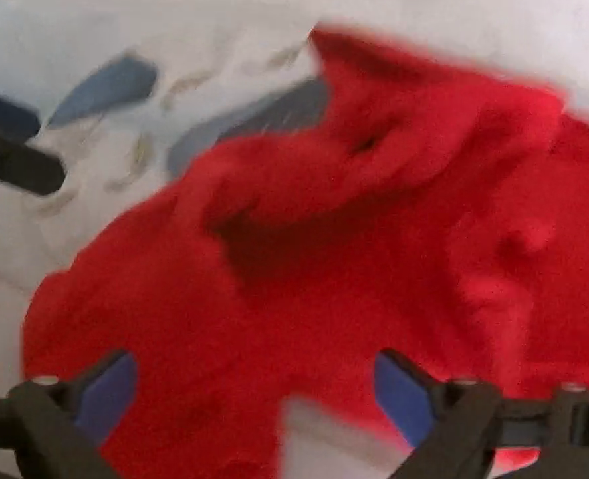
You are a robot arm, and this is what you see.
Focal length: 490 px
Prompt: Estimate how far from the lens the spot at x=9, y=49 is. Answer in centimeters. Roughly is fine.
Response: I'd say 38 cm.

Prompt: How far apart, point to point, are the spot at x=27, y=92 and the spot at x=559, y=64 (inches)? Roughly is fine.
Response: 16 in or so.

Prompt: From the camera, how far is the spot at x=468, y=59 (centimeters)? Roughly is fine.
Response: Close to 32 cm.

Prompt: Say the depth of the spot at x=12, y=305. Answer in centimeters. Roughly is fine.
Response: It's 24 cm away.

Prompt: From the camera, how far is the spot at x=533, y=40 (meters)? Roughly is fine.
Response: Maybe 0.33 m.

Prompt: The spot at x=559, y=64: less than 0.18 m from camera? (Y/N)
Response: N

